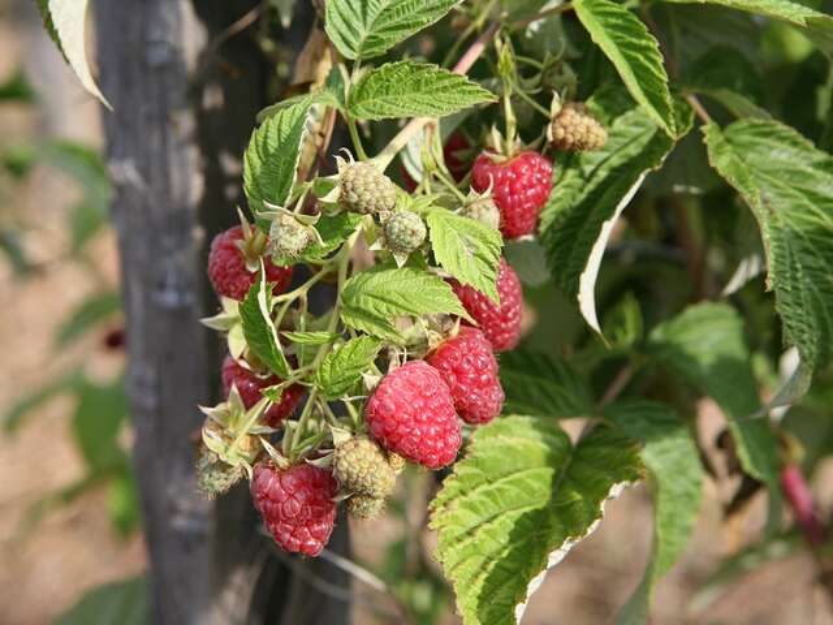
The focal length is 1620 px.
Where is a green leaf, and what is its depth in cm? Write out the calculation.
Pixel: (598, 205)
Edge pixels: (559, 285), (639, 111)
Size in the image = √((639 − 559)² + (285 − 111)²) = 192 px
Physical size ≈ 4.5 cm
Distance from the camera = focal length × physical size / size in the image = 1620 × 4.5 / 192 = 38.0 cm
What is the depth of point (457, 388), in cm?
34.0
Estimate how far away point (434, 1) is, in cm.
33.9
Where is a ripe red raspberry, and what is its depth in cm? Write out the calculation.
Pixel: (415, 416)
Edge pixels: (391, 373), (444, 465)
Size in the image = √((444 − 391)² + (465 − 373)²) = 106 px
Physical size ≈ 2.1 cm
Distance from the camera = focal length × physical size / size in the image = 1620 × 2.1 / 106 = 32.1 cm
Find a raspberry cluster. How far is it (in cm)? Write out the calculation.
Pixel: (411, 369)
Edge pixels: (255, 505), (509, 154)
Size in the image = √((509 − 255)² + (505 − 154)²) = 433 px
Physical size ≈ 9.1 cm
Distance from the camera = focal length × physical size / size in the image = 1620 × 9.1 / 433 = 34.0 cm
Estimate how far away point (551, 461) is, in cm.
40.1
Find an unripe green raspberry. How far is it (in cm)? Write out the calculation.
Pixel: (363, 468)
Edge pixels: (339, 445), (389, 492)
Size in the image = √((389 − 339)² + (492 − 445)²) = 69 px
Physical size ≈ 1.4 cm
Distance from the camera = focal length × physical size / size in the image = 1620 × 1.4 / 69 = 32.9 cm
